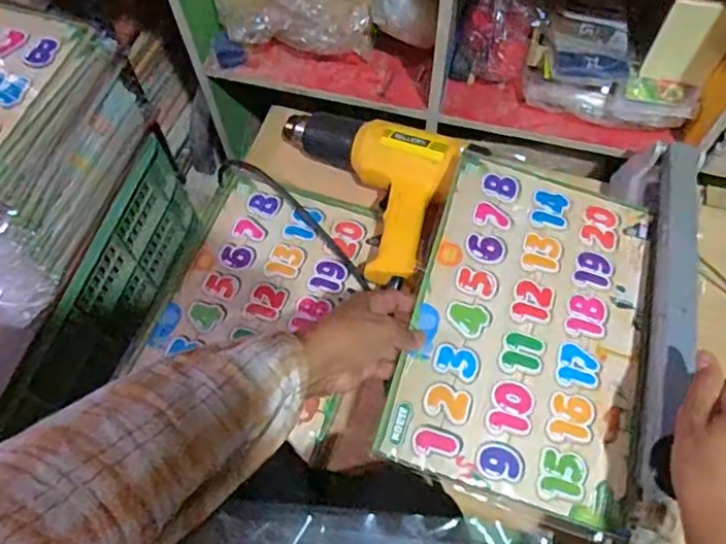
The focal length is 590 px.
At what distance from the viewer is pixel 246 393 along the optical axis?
1.257ft

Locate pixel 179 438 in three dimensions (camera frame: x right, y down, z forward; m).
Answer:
(-0.104, 0.094, 0.346)

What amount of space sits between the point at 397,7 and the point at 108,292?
1.625 ft

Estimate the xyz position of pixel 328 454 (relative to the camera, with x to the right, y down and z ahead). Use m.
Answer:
(-0.032, 0.174, 0.573)

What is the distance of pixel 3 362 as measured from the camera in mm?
638

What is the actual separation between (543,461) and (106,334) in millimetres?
569

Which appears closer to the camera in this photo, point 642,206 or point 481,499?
point 481,499

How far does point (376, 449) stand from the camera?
0.471 m

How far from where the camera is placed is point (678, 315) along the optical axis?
487 millimetres

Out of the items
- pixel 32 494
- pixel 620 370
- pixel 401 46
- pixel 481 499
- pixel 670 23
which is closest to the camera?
pixel 32 494

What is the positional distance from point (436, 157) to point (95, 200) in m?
0.385

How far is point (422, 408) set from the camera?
485 mm

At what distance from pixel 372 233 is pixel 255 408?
319 millimetres

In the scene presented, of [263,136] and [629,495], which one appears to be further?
[263,136]

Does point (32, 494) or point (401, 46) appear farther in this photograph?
point (401, 46)

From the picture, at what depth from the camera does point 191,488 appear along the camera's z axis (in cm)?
35.2

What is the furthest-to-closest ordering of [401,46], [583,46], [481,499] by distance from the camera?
[401,46] > [583,46] > [481,499]

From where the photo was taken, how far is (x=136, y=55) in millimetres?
991

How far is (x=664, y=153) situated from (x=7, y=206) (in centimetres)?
63.7

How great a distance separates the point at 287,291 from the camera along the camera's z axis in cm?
63.9

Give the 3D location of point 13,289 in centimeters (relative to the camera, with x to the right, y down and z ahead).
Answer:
(-34.7, 1.6, 60.5)

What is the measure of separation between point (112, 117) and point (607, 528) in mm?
631

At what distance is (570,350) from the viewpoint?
1.688ft
